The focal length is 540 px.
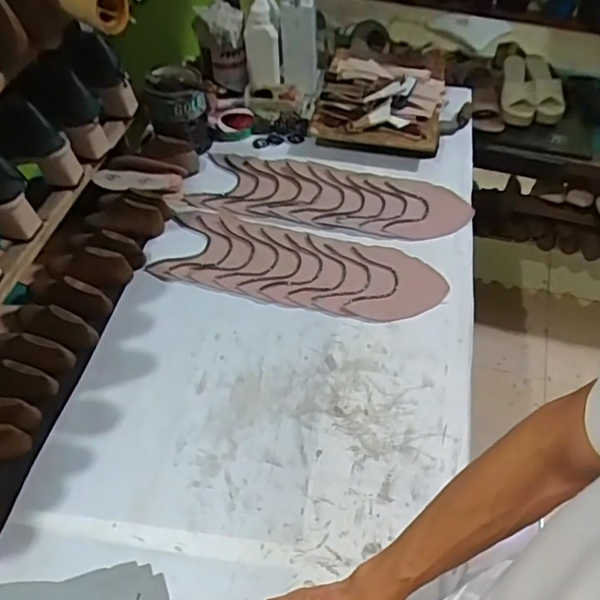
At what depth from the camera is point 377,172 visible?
1.117 metres

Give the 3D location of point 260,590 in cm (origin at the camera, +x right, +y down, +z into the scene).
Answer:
(-4.7, 35.0, 60.3)

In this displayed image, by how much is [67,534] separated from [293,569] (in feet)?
0.928

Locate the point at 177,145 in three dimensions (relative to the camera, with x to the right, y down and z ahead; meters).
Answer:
(-0.221, -0.277, 1.099)

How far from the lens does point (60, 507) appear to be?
685mm

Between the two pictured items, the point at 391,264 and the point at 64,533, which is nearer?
the point at 64,533

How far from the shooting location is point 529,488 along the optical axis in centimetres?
39.4

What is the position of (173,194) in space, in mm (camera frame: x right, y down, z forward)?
(-231, -186, 1087)

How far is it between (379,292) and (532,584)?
624 mm

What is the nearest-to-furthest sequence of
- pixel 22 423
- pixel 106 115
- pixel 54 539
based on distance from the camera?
pixel 54 539, pixel 22 423, pixel 106 115

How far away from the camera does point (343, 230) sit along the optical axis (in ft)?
3.314

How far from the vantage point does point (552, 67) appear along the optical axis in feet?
5.348

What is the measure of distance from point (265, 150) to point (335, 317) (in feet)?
1.526

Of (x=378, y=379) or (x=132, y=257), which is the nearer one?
(x=378, y=379)

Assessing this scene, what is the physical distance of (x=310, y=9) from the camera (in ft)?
3.968

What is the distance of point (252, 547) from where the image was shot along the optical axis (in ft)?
2.087

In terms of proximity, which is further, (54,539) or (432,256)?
(432,256)

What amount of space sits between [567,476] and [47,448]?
25.94 inches

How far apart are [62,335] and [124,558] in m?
0.344

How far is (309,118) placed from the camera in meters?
1.193

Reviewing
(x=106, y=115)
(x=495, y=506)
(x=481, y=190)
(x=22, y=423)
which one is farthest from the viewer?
(x=481, y=190)

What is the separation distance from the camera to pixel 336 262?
0.955m
